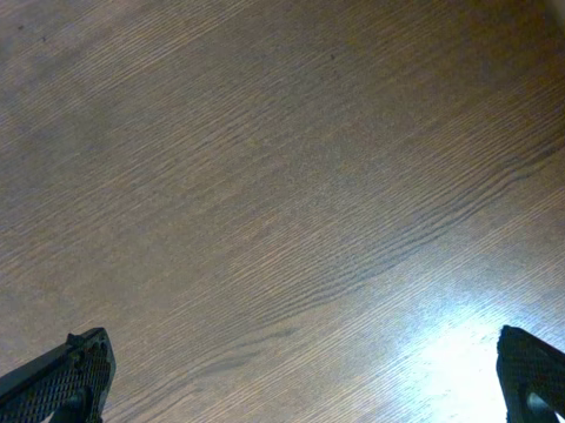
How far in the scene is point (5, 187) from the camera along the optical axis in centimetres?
34.3

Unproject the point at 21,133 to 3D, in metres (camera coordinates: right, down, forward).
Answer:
(-0.231, -0.070, 0.346)

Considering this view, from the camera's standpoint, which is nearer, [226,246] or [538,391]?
[538,391]

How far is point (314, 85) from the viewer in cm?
35.2

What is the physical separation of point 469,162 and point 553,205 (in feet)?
0.300

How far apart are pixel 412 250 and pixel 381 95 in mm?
147

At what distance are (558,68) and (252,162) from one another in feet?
1.017

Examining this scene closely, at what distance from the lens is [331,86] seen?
352 millimetres

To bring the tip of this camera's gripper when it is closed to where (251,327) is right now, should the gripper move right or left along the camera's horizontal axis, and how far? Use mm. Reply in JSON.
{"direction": "left", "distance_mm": 31}

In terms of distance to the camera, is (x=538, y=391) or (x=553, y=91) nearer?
(x=538, y=391)

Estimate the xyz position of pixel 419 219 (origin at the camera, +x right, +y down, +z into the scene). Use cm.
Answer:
(12.7, 0.7, 34.7)

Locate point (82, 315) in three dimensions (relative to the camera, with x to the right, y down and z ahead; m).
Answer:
(-0.174, 0.091, 0.339)

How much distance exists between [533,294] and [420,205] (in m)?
0.136

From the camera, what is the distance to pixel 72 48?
35.0 centimetres

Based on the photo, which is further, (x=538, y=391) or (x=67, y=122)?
(x=67, y=122)

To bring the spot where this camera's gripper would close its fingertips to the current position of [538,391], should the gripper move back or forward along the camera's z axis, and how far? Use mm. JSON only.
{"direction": "back", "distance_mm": 21}

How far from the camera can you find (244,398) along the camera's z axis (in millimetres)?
337

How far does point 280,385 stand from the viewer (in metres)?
0.338

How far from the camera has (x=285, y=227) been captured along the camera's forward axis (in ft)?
1.133

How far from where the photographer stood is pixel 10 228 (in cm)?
34.2

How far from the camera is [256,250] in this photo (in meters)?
0.344

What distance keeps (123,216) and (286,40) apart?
0.219 meters

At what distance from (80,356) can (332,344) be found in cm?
28.5

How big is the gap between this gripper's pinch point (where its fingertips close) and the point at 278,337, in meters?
0.258

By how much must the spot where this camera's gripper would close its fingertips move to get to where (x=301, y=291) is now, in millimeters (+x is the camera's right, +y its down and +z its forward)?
(14, 38, 248)
